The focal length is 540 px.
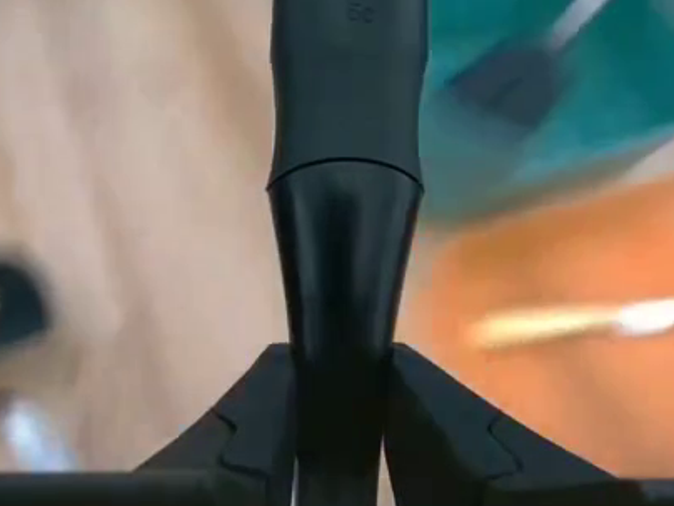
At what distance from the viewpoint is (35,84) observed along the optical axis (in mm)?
402

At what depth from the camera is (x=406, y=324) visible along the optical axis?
0.36 meters

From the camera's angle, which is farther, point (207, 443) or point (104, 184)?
point (104, 184)

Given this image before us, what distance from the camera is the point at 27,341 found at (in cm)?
30.4

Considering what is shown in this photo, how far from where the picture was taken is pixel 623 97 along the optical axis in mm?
469

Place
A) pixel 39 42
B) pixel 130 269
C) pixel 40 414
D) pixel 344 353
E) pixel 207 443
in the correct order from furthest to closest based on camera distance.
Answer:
pixel 39 42 > pixel 130 269 > pixel 40 414 > pixel 344 353 > pixel 207 443

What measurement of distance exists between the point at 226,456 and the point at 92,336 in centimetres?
29.8

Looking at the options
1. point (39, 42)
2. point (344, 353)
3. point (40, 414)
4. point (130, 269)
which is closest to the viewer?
point (344, 353)

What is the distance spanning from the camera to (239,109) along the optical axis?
1.383 ft

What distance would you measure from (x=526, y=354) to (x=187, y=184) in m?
0.26

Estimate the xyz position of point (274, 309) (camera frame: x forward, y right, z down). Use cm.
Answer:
(35.0, -4.1, 3.7)

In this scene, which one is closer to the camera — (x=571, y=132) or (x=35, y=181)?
(x=35, y=181)

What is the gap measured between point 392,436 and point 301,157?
2.03 inches

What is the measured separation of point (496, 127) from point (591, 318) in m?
0.15

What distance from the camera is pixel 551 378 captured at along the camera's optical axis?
36.1 centimetres

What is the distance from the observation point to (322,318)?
0.318 ft

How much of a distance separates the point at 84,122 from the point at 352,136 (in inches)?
14.22

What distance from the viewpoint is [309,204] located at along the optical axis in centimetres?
9.7

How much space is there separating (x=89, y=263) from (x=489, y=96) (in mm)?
319

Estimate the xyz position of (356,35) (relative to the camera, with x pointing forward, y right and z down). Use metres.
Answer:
(0.099, 0.003, -0.039)

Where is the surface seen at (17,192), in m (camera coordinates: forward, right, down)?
(0.358, -0.221, -0.042)

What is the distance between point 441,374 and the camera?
9.1cm

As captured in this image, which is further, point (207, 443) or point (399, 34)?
point (399, 34)
